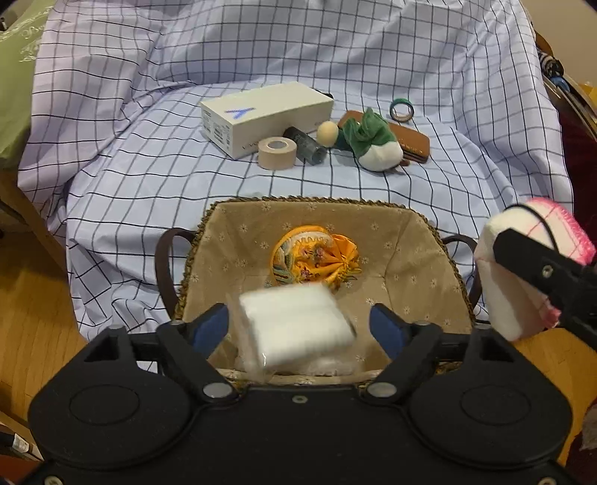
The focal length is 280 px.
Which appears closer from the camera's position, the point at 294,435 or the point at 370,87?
the point at 294,435

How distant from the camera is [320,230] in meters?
0.285

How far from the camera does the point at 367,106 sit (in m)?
0.512

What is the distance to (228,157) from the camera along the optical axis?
1.173ft

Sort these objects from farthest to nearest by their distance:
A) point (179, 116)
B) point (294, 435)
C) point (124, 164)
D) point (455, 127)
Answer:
point (455, 127) > point (179, 116) > point (124, 164) > point (294, 435)

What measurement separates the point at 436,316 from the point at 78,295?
0.493 m

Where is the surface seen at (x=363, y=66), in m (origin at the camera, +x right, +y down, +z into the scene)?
(0.134, -0.377, 0.500)

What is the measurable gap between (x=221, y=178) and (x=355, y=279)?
0.205 m

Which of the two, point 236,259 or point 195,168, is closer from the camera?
point 236,259

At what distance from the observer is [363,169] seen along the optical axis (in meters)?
0.350

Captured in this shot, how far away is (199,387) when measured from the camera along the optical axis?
5.8cm

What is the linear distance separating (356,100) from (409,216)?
13.52 inches

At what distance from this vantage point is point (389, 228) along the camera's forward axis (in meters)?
0.310

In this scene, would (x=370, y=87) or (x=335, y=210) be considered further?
(x=370, y=87)

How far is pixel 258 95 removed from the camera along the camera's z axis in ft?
1.221

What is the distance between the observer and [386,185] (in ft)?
1.092

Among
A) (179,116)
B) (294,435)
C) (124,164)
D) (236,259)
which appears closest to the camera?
(294,435)

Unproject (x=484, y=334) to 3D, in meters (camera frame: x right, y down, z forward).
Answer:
(0.066, 0.033, 0.079)

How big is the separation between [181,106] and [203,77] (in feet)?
0.436

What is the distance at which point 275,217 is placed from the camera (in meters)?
0.292

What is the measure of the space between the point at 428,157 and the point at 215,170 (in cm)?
32.0

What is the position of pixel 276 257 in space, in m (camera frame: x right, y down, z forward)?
(-0.025, 0.016, 0.279)

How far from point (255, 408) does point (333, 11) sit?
0.645 m
